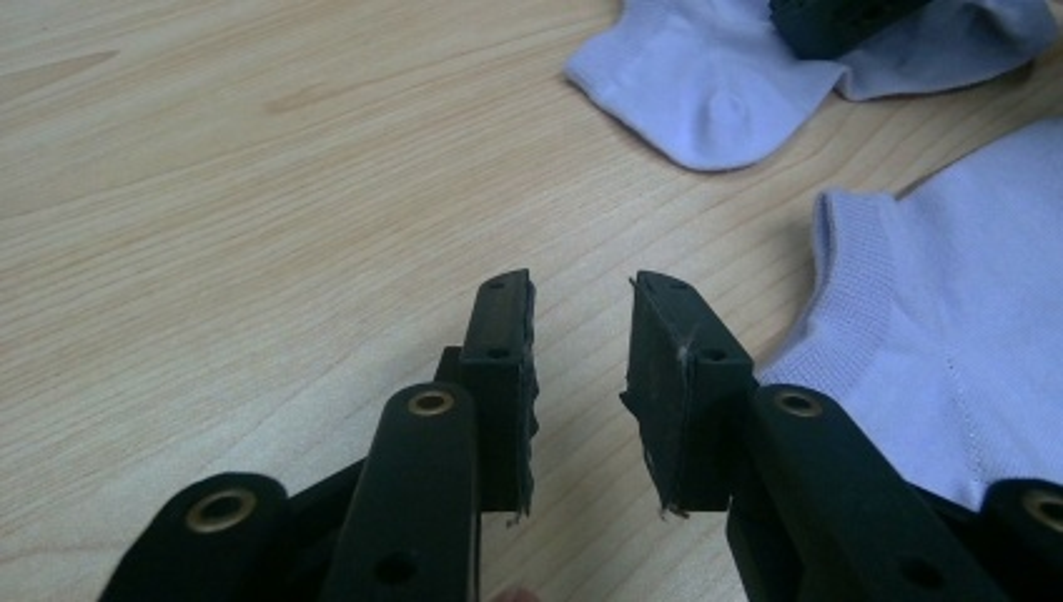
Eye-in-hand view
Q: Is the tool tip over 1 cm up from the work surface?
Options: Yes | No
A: Yes
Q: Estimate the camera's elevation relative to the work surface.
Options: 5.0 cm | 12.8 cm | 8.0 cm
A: 12.8 cm
